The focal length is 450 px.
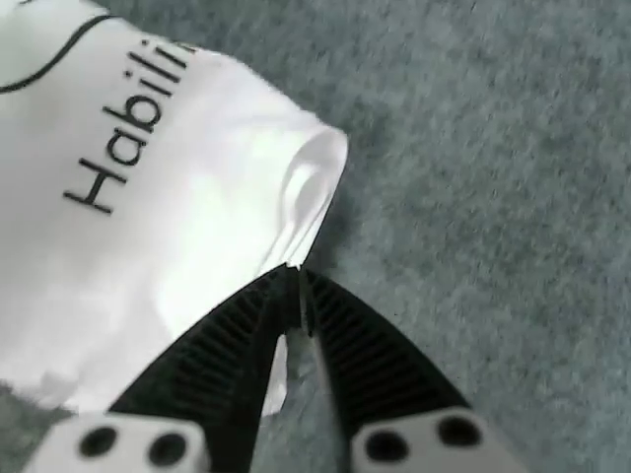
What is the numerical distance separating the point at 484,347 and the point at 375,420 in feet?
0.567

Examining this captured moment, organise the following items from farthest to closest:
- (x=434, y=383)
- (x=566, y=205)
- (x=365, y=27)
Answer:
(x=566, y=205)
(x=365, y=27)
(x=434, y=383)

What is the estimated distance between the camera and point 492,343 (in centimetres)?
23.2

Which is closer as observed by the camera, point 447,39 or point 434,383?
point 434,383

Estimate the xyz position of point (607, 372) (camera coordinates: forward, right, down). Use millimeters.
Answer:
(249, 166, 79)

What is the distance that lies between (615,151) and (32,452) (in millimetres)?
319

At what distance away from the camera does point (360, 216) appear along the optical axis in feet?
0.696

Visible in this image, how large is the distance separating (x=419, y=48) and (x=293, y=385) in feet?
0.558

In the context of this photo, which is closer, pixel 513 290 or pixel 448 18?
pixel 448 18

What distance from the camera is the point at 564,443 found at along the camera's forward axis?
0.821 feet

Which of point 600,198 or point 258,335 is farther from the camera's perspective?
point 600,198

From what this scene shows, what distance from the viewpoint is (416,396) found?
0.084 metres

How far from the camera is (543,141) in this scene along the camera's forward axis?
223 millimetres

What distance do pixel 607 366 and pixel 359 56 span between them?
0.215 meters

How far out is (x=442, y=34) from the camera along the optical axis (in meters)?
0.206

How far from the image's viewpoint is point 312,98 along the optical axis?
0.201 meters

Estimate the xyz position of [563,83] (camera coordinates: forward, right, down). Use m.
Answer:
(0.220, 0.124, -0.072)

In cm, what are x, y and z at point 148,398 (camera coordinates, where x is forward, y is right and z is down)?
(8.5, -3.0, 3.2)

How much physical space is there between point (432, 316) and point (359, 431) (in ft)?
0.515

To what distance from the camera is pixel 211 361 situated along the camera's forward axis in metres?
0.095

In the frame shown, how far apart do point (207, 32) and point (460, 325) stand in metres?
0.183

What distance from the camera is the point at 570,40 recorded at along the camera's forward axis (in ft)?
0.712

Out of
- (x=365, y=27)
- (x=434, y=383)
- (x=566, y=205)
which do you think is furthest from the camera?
(x=566, y=205)
